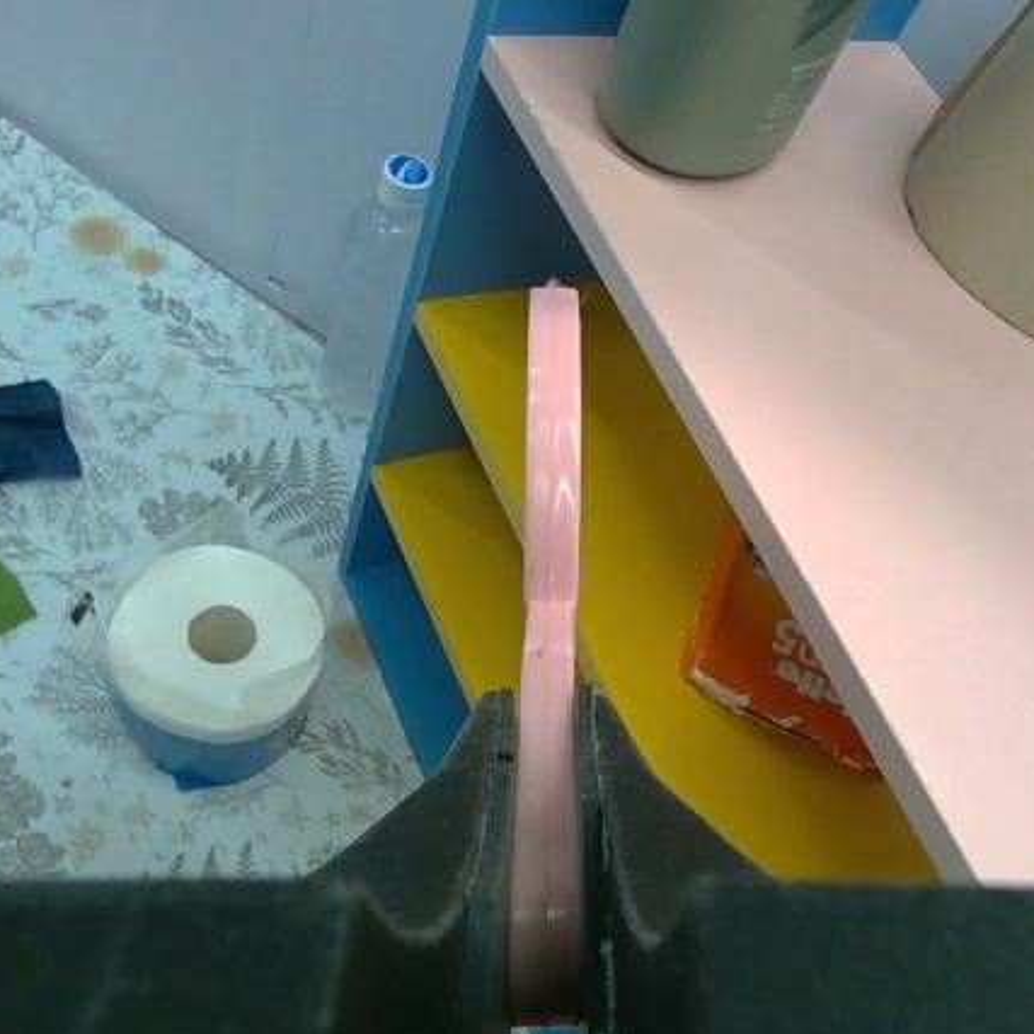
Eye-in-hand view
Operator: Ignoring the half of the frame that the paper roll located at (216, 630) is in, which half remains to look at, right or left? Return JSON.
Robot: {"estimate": "right"}
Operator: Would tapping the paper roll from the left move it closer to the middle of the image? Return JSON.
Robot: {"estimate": "yes"}
